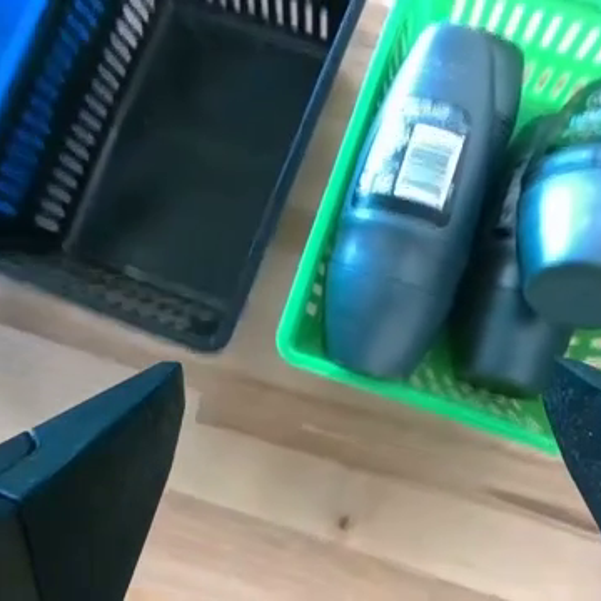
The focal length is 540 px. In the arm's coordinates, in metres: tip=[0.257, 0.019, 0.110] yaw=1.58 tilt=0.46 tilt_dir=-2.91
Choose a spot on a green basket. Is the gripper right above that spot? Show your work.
Green basket: pixel (586, 39)
Spot straight below the gripper: (382, 376)
Error right in the picture ≈ 0.076 m
Error up in the picture ≈ 0.123 m
Picture right, in the arm's axes = (cos(yaw), sin(yaw)) = (cos(1.58), sin(1.58)) = (-0.009, 1.000)
Picture up, in the arm's axes = (-sin(yaw), cos(yaw)) = (-1.000, -0.009)
Move = error right · picture right + error up · picture up = 0.076 · (-0.009, 1.000) + 0.123 · (-1.000, -0.009) = (-0.124, 0.075) m
Target = tip + move = (0.257, 0.019) + (-0.124, 0.075) = (0.133, 0.094) m
Length of the move = √((-0.124)² + 0.075²) = 0.145 m
Lined up (within 0.02 m)? 0.145 ≥ 0.02, so no
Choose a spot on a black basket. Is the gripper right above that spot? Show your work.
Black basket: pixel (126, 192)
Spot straight below the gripper: (382, 376)
Error right in the picture ≈ -0.116 m
Error up in the picture ≈ 0.079 m
Picture right, in the arm's axes = (cos(yaw), sin(yaw)) = (cos(1.58), sin(1.58)) = (-0.009, 1.000)
Picture up, in the arm's axes = (-sin(yaw), cos(yaw)) = (-1.000, -0.009)
Move = error right · picture right + error up · picture up = -0.116 · (-0.009, 1.000) + 0.079 · (-1.000, -0.009) = (-0.078, -0.117) m
Target = tip + move = (0.257, 0.019) + (-0.078, -0.117) = (0.179, -0.098) m
Length of the move = √((-0.078)² + (-0.117)²) = 0.141 m
Lined up (within 0.02 m)? 0.141 ≥ 0.02, so no
